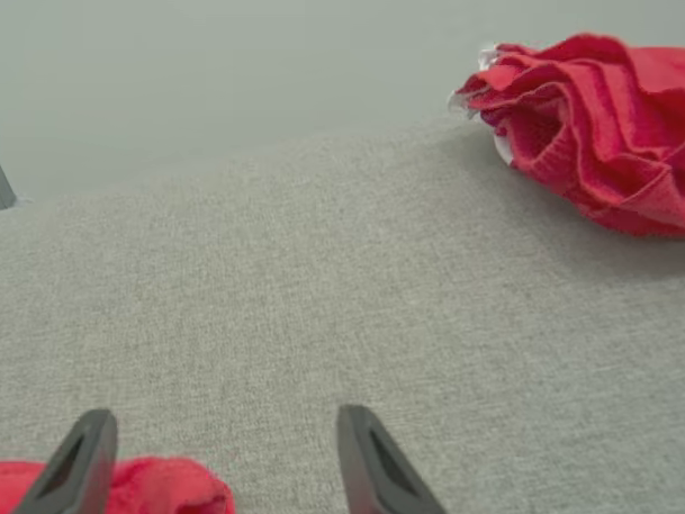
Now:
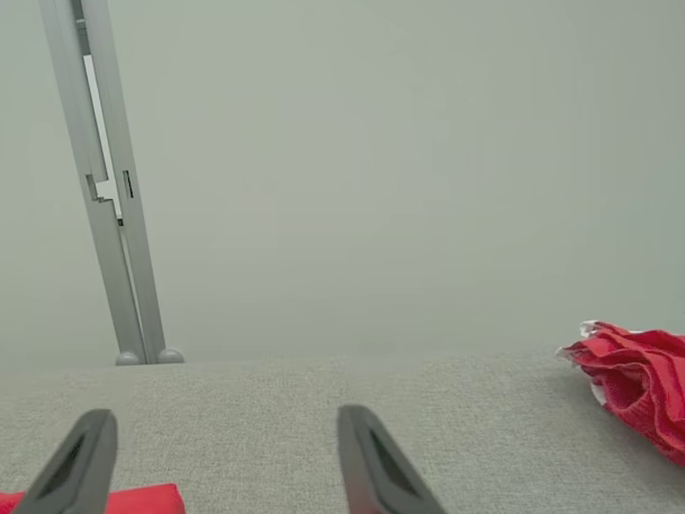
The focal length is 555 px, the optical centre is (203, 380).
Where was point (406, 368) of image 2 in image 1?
[262, 162]
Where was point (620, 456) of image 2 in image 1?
[531, 230]
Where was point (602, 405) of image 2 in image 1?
[508, 164]
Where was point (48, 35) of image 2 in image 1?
out of view
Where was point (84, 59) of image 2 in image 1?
out of view
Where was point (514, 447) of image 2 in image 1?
[390, 243]
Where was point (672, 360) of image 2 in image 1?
[601, 70]
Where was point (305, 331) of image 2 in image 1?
[178, 147]
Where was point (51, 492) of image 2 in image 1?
on the gripper
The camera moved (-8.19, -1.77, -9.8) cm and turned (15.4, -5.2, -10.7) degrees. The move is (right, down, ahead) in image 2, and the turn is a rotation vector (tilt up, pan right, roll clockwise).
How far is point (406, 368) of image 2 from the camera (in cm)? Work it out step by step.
Match in image 1: (262, 162)
Lens distortion: small
Corrected for the turn = (262, 162) rotated by (-15.4, 5.2, 10.7) degrees = (333, 337)
Parallax in x = 333 - 406 = -73 px
Pixels from centre = 333 - 203 = 130 px
Depth = (focal length * move right - pixels from centre * move ahead) / parallax = (555 * (-8.19) - 130 * (-9.8)) / (-73) = (-4545.45 - (-1274)) / (-73) = -3271.45 / (-73) = 44.8 cm
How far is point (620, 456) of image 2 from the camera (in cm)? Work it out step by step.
Match in image 1: (531, 230)
Lens distortion: too large to triangulate
Depth by eye: about 31.1 cm
